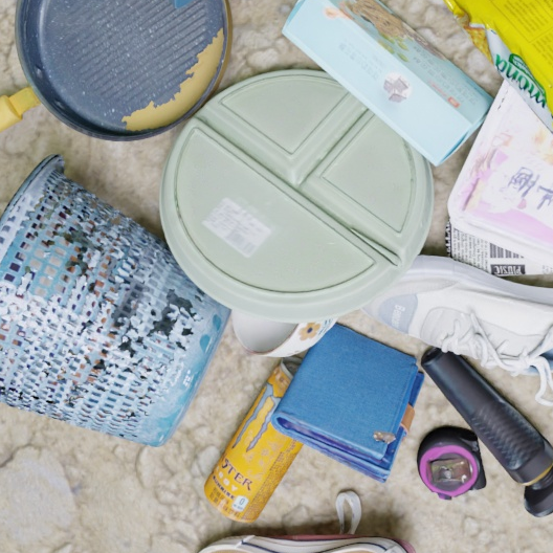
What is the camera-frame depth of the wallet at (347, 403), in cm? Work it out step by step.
Opposite edges: (294, 373), (408, 431)
Physical span across the line of sight ≈ 10.7 cm
Span in the image = sqrt((408 - 294)^2 + (431 - 373)^2) = 128 px
Focal length ≈ 960 px
Depth = focal length * physical span / span in the image = 960 * 10.7 / 128 = 80.2 cm
